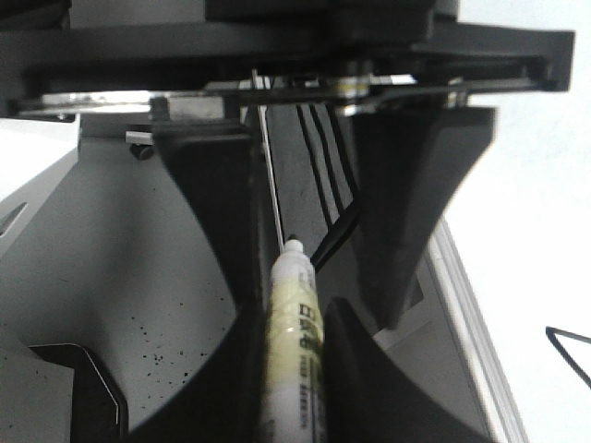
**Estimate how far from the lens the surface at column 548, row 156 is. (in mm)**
327 mm.

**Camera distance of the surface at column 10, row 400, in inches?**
24.3 in.

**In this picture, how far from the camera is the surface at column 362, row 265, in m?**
0.174 m.

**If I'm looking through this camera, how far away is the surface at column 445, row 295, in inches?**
12.4 in.

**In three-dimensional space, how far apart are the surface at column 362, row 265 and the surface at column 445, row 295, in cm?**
16.5 cm.

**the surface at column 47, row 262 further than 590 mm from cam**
Yes.

